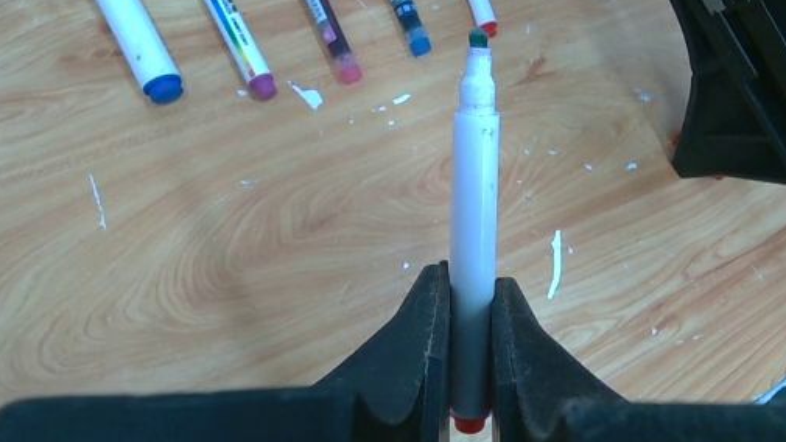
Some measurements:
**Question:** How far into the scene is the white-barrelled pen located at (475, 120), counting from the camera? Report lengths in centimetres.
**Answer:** 11.3 cm, roughly.

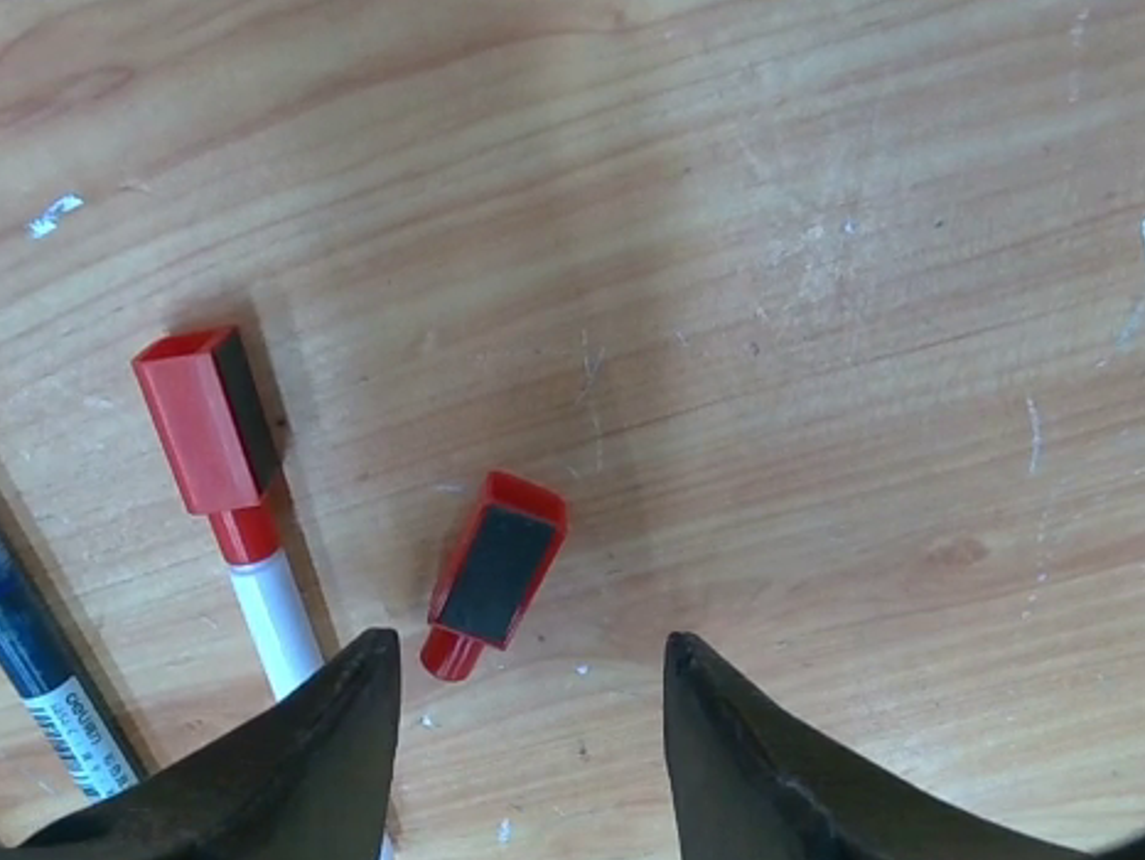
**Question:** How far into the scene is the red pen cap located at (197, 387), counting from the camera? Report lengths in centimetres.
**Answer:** 12.7 cm, roughly.

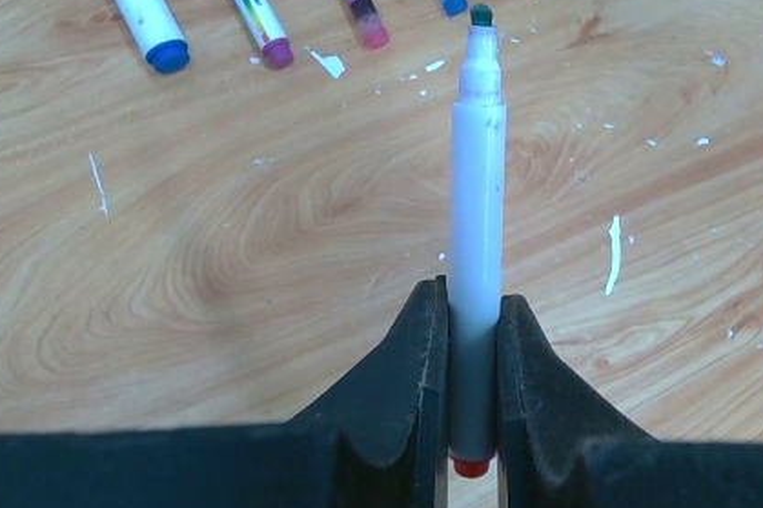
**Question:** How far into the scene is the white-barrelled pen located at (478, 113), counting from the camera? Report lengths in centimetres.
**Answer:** 11.4 cm, roughly.

